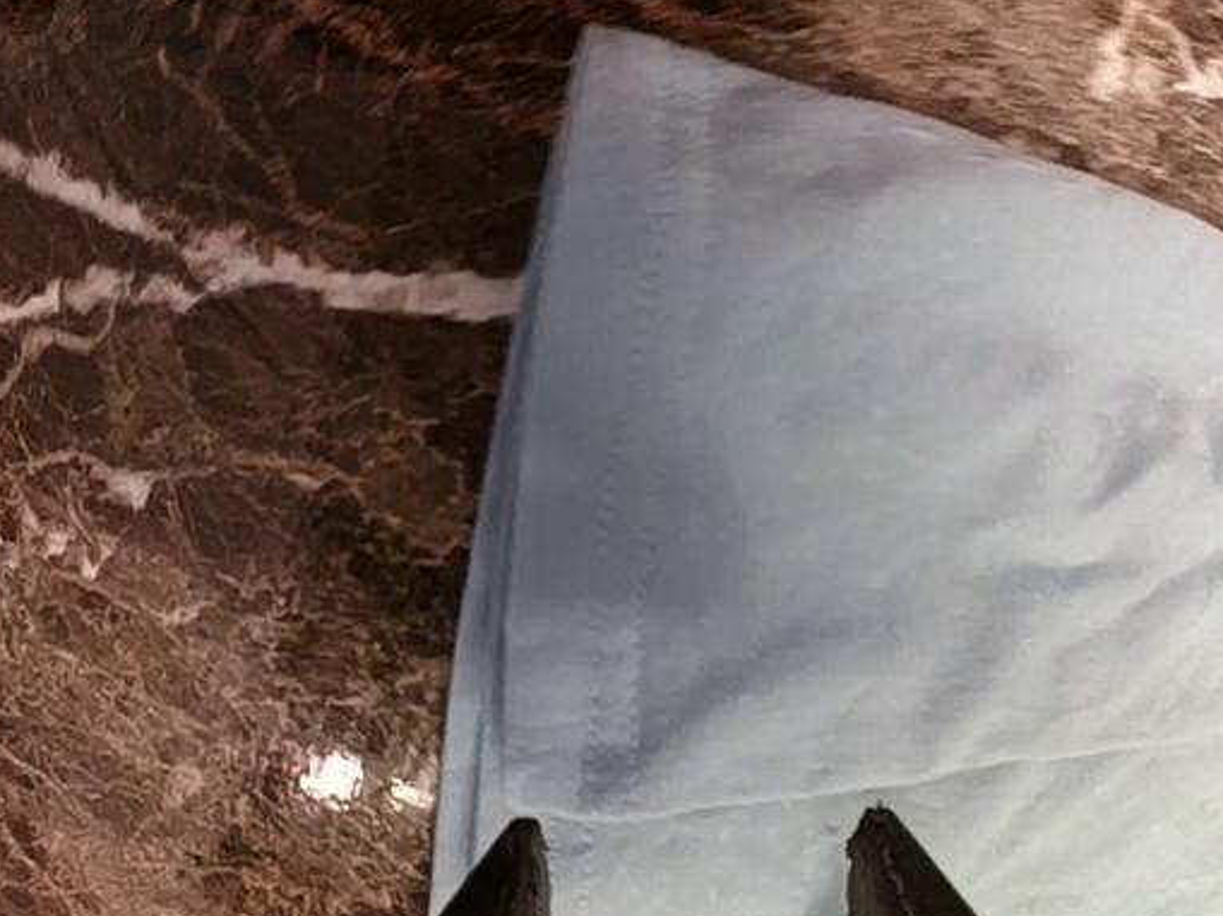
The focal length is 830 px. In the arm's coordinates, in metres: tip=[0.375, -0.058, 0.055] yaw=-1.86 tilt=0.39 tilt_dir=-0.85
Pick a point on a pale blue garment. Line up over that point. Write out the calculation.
Pale blue garment: at (935, 482)
Going straight down, the gripper lands at: (657, 738)
Offset right in the picture: about 0.047 m
Offset up in the picture: about 0.038 m
Picture right, in the arm's axes = (cos(yaw), sin(yaw)) = (cos(-1.86), sin(-1.86)) = (-0.285, -0.958)
Picture up, in the arm's axes = (-sin(yaw), cos(yaw)) = (0.958, -0.285)
Move = offset right * picture right + offset up * picture up = 0.047 * (-0.285, -0.958) + 0.038 * (0.958, -0.285) = (0.023, -0.056) m
Goal = tip + move = (0.375, -0.058) + (0.023, -0.056) = (0.398, -0.114) m
Length of the move = sqrt(0.023^2 + (-0.056)^2) = 0.061 m
Already lined up (within 0.02 m)? 0.061 >= 0.02, so no
